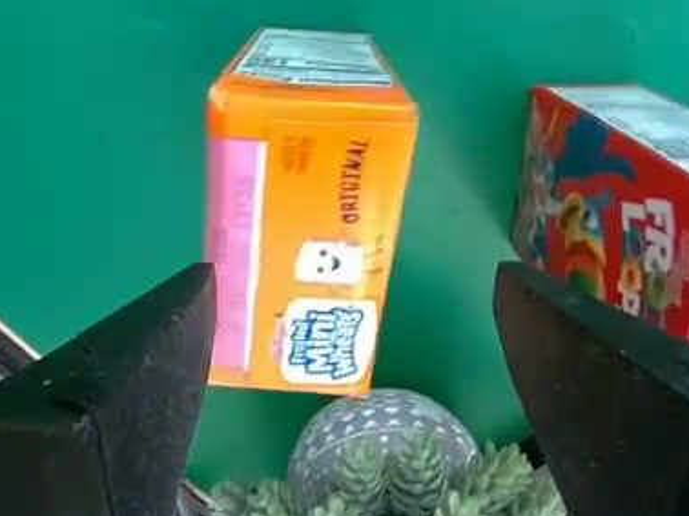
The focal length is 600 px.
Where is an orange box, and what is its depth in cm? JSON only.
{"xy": [308, 216], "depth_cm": 12.8}
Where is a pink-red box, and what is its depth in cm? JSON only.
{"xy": [682, 216], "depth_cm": 14.1}
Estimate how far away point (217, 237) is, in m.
0.131
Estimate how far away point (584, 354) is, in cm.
7.9
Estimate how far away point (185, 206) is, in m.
0.263
